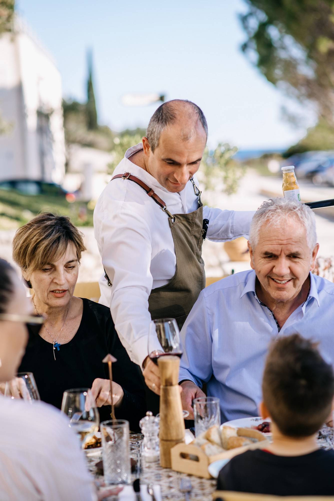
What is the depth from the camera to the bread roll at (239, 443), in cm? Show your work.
Edge pixels: (226, 447), (251, 441)
Physical size across the line of sight: about 5.8 cm
Apparent size = sqrt((251 - 226)^2 + (447 - 441)^2) = 26 px
Focal length: about 1040 px
Distance from the camera = focal length * physical size / apparent size = 1040 * 5.8 / 26 = 232.0 cm
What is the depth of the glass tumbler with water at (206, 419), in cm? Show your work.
Edge pixels: (196, 398), (198, 436)
Physical size across the line of sight: about 8.9 cm
Apparent size = sqrt((198 - 196)^2 + (436 - 398)^2) = 38 px
Distance from the camera = focal length * physical size / apparent size = 1040 * 8.9 / 38 = 243.6 cm
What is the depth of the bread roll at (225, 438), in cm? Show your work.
Edge pixels: (226, 425), (226, 449)
Physical size across the line of sight: about 5.3 cm
Apparent size = 449 - 425 = 24 px
Distance from the camera = focal length * physical size / apparent size = 1040 * 5.3 / 24 = 229.7 cm
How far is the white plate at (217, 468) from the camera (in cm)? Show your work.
Edge pixels: (227, 458), (213, 477)
Physical size across the line of sight: about 5.2 cm
Apparent size = sqrt((227 - 213)^2 + (477 - 458)^2) = 24 px
Distance from the camera = focal length * physical size / apparent size = 1040 * 5.2 / 24 = 225.3 cm
